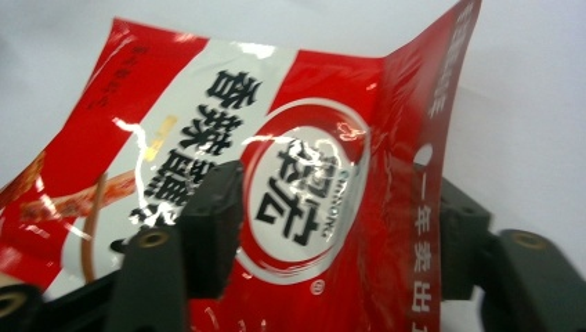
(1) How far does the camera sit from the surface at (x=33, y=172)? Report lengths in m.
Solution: I'd say 0.137 metres.
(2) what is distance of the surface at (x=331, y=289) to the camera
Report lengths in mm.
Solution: Its depth is about 109 millimetres.
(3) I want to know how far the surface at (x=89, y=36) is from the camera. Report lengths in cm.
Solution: Close to 22.8 centimetres.
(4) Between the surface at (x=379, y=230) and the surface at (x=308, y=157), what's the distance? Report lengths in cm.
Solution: Around 5.2 centimetres, point to point.
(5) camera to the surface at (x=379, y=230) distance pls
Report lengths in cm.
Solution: The surface at (x=379, y=230) sits about 9.2 centimetres away.
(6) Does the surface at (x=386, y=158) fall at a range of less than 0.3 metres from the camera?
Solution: yes
